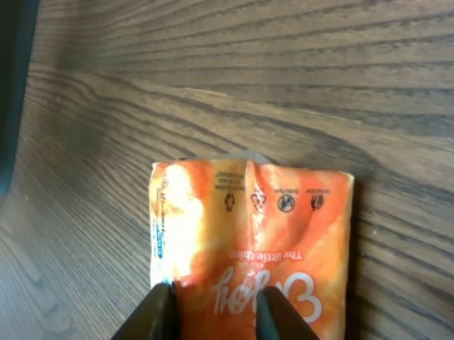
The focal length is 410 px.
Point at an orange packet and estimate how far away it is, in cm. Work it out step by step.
Pixel: (251, 218)
Opposite edges: (151, 270), (346, 270)
Size in pixels = 346 - 151 = 195 px
Physical size ≈ 5.1 cm
Depth = focal length × physical size / size in pixels = 410 × 5.1 / 195 = 10.7 cm
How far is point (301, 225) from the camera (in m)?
0.103
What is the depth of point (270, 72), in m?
0.149
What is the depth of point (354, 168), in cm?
12.0
